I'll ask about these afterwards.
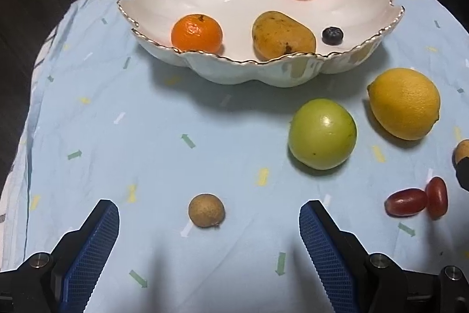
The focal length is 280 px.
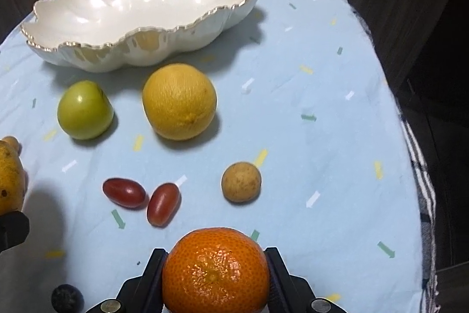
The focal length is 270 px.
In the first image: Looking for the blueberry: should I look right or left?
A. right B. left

A

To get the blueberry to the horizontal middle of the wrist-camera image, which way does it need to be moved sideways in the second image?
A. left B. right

B

